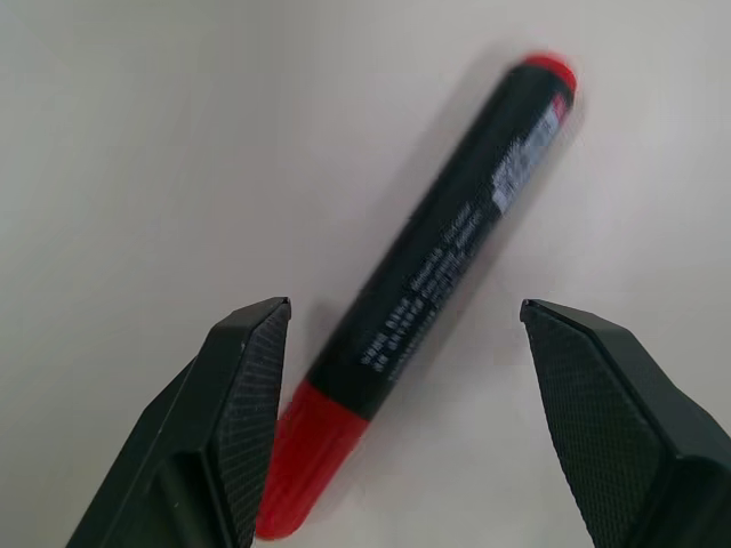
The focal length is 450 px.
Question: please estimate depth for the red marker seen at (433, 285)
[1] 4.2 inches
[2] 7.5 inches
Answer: [1] 4.2 inches

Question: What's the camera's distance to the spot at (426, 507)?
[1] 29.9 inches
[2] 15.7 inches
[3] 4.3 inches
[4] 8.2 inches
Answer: [3] 4.3 inches

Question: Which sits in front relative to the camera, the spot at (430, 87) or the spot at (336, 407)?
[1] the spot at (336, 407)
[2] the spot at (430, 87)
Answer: [1] the spot at (336, 407)

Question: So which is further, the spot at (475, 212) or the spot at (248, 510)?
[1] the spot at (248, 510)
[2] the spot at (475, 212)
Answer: [2] the spot at (475, 212)

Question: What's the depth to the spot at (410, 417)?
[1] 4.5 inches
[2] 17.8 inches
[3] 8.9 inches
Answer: [1] 4.5 inches

